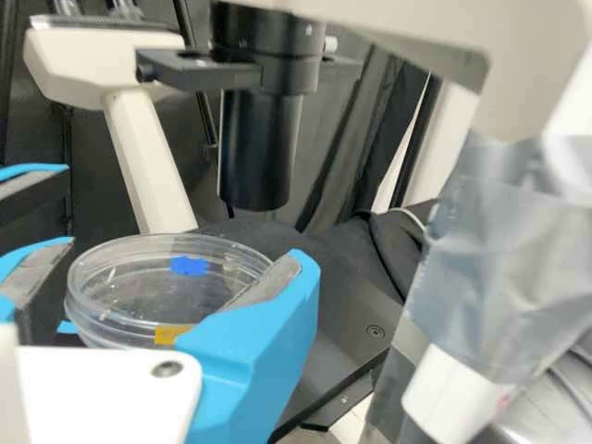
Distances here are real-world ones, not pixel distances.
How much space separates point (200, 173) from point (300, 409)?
0.838m

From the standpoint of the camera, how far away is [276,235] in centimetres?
37.8

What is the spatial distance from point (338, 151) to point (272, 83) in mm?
822

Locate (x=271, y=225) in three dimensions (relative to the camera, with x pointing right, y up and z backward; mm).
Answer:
(-28, -3, -397)

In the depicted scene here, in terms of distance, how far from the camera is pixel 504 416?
131 mm

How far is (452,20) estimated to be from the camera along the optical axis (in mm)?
124

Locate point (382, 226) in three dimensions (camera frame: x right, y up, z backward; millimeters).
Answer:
(165, -9, -802)

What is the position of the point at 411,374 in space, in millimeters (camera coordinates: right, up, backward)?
(46, -63, -167)

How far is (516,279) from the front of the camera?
10.5 cm

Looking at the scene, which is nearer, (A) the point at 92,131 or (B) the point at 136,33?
(B) the point at 136,33

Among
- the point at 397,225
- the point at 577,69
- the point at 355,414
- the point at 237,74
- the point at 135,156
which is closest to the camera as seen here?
the point at 577,69

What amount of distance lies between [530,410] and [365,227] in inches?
27.37

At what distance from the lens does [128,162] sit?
364 mm

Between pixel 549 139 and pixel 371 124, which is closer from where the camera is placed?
pixel 549 139

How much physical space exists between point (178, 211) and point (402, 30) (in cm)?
28.1

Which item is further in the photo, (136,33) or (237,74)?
(136,33)

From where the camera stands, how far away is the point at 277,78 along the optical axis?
0.660 ft

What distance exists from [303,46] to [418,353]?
5.90 inches

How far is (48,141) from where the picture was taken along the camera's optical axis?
782mm

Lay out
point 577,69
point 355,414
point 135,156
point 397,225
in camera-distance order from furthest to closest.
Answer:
point 397,225 > point 135,156 > point 355,414 > point 577,69

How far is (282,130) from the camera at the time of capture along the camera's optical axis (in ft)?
0.726

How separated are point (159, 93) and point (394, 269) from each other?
17.78 inches

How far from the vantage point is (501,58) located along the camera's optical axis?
0.114m
